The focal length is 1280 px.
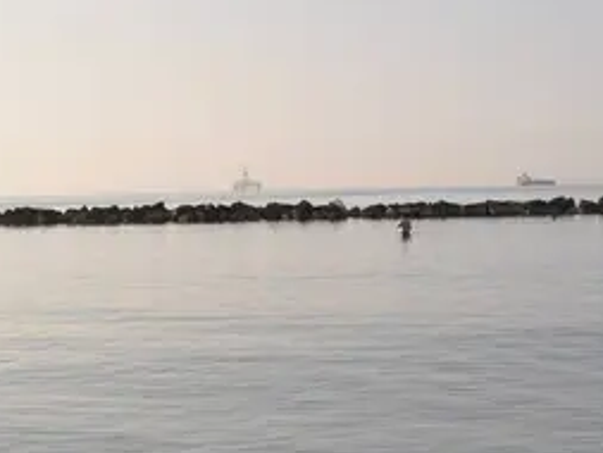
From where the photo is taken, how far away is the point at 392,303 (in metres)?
37.7

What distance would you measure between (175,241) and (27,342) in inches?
1898

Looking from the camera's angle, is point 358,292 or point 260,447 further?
point 358,292

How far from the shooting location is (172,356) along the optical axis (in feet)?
91.4

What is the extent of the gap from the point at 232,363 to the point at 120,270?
3048 cm

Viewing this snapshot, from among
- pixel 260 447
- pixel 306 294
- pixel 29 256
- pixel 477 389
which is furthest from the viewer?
pixel 29 256

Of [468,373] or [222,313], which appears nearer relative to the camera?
[468,373]

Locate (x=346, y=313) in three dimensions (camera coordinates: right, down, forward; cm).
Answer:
(126, 239, 3555)

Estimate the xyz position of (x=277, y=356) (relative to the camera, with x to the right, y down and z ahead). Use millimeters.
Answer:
(-475, 2700, 27107)

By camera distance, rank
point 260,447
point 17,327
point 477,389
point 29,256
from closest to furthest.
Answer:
point 260,447 → point 477,389 → point 17,327 → point 29,256

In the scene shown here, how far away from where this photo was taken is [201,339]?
3091cm

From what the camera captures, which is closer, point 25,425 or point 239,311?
point 25,425

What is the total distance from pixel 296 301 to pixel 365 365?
555 inches

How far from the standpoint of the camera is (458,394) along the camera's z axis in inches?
843

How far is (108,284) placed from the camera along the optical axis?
159 ft

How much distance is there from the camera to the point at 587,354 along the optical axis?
25.6 meters

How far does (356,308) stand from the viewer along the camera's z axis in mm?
36680

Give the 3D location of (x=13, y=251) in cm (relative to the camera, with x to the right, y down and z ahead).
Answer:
(-1610, 135, 7428)

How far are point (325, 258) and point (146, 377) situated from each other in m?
34.9

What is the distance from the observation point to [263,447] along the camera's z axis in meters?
17.7

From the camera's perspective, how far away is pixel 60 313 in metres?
38.5

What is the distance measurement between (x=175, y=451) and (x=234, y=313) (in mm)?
19071

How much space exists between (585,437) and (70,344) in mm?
16486
